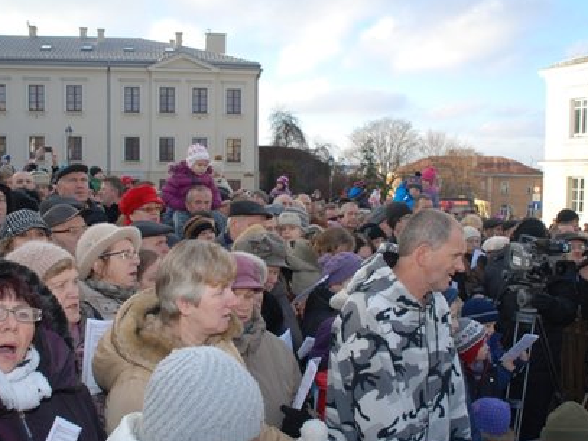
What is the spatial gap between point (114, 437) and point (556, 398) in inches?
199

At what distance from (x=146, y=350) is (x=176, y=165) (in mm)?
5640

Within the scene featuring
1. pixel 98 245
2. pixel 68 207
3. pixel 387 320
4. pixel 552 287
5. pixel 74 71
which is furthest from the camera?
pixel 74 71

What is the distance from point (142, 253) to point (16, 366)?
2.13 metres

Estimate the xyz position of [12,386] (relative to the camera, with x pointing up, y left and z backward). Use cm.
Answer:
(-57, 97, -232)

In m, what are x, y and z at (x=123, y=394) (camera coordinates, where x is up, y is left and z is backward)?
(-0.70, 0.68, -2.72)

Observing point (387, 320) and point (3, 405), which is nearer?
point (3, 405)

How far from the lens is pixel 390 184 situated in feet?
79.7

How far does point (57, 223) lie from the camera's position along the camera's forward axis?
201 inches

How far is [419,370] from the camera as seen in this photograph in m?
3.36

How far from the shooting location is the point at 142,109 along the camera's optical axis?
48.4 metres

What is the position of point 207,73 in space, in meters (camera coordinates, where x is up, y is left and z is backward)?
(10.35, 6.10, -48.20)

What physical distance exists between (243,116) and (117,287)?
149ft

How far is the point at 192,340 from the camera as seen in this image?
2997 millimetres

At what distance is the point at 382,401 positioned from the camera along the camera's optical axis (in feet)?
10.6

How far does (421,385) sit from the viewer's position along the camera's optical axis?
3.39 metres

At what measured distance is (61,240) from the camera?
5086 mm

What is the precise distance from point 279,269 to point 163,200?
3.55 metres

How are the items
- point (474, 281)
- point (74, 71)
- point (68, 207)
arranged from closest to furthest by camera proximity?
1. point (68, 207)
2. point (474, 281)
3. point (74, 71)

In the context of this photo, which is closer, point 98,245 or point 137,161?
point 98,245

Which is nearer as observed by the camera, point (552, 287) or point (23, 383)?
point (23, 383)

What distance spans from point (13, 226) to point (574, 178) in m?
35.3

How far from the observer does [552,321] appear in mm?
6122
